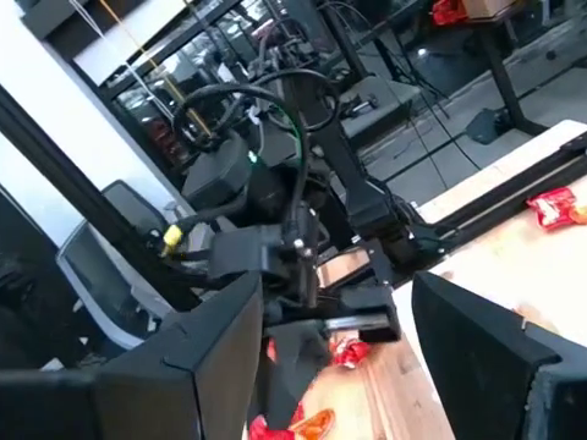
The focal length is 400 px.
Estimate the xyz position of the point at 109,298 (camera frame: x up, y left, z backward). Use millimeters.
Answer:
(-356, 829, -1807)

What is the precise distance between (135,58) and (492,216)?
3.403 metres

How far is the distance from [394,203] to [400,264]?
0.109m

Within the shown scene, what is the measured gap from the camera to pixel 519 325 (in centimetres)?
7.1

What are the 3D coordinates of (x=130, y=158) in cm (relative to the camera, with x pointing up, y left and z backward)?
(52.4, 138.3, -340.1)

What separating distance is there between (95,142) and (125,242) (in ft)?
10.053

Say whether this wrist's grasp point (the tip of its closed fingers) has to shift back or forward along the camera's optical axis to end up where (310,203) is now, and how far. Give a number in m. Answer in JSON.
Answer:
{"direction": "forward", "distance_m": 0.281}

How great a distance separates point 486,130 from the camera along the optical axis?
8.439ft

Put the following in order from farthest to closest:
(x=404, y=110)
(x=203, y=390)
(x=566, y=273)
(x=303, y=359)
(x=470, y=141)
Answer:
1. (x=470, y=141)
2. (x=404, y=110)
3. (x=566, y=273)
4. (x=303, y=359)
5. (x=203, y=390)

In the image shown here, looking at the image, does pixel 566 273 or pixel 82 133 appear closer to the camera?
pixel 566 273

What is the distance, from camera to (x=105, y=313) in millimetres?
1703

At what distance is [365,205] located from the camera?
62.3 cm

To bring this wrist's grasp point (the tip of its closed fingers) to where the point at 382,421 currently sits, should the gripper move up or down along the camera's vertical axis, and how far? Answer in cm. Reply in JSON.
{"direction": "down", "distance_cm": 23.4}

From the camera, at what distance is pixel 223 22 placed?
10.840ft

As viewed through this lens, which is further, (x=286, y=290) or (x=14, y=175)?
(x=14, y=175)

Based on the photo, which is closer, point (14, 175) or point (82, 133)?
point (14, 175)

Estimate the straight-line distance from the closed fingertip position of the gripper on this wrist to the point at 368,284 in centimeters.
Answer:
59.7

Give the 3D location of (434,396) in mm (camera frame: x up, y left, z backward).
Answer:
(-216, -173, -476)

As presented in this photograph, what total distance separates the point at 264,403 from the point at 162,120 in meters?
3.679

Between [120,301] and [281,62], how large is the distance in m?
1.651

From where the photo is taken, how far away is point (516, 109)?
2.448 meters

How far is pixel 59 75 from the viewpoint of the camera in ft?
10.288

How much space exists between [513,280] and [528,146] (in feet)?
1.182

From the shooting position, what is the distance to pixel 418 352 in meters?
0.524

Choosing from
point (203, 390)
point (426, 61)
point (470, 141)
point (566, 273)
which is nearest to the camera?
point (203, 390)

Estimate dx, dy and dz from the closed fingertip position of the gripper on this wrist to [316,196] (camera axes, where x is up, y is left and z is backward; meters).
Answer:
(0.042, -0.009, -0.288)

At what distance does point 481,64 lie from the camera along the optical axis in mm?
3375
